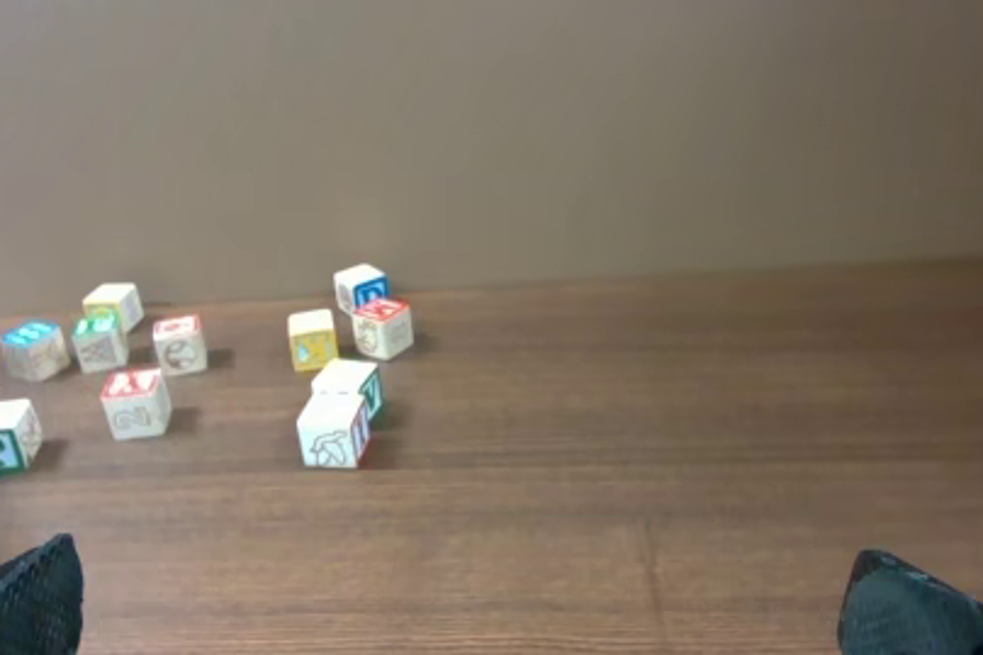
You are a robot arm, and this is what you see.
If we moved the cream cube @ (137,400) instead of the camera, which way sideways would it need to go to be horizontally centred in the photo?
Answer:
right
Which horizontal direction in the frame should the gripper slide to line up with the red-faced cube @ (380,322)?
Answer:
left
